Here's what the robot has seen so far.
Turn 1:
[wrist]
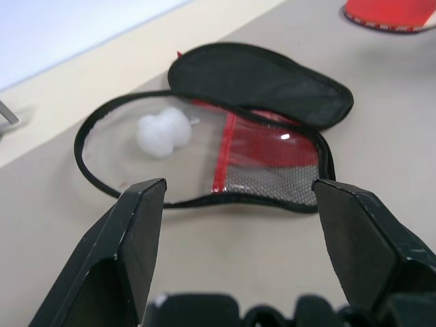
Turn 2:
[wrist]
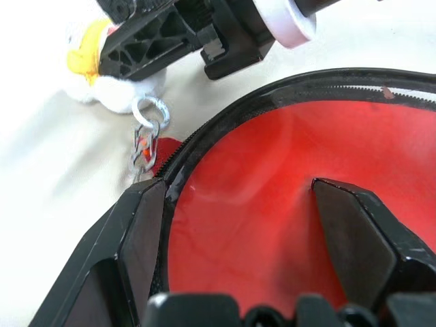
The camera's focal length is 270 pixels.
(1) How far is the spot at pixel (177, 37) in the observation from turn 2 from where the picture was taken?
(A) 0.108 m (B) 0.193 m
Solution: A
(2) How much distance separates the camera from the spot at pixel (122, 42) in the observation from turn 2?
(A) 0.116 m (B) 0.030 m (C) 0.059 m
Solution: A
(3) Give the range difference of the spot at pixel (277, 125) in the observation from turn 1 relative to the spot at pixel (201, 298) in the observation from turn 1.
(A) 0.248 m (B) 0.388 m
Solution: A
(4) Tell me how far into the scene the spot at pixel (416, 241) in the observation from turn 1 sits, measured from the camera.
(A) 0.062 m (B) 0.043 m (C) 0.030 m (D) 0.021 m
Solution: A
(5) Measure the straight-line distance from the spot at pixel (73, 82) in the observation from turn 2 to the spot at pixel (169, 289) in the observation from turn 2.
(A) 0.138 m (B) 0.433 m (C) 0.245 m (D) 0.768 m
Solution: A
